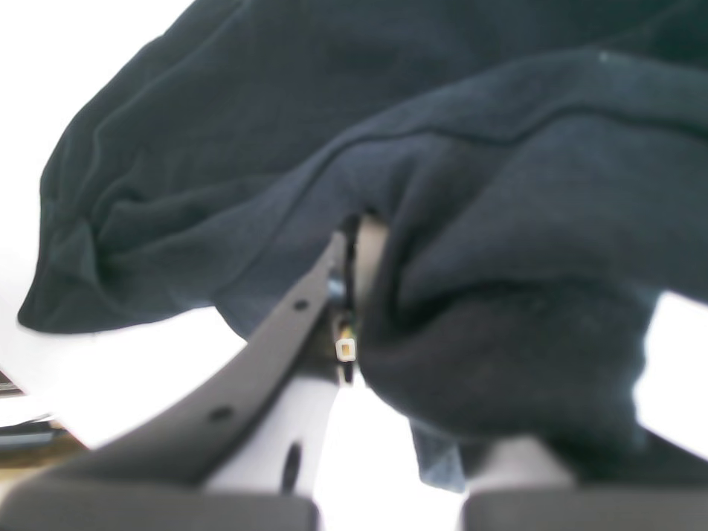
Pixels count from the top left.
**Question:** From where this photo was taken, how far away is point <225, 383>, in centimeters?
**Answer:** 6 cm

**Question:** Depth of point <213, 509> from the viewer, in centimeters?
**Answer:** 4 cm

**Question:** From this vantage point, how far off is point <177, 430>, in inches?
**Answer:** 2 in

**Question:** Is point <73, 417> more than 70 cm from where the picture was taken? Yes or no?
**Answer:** No

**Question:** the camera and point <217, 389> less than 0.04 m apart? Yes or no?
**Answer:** No

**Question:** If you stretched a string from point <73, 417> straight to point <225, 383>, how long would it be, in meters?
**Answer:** 0.46 m

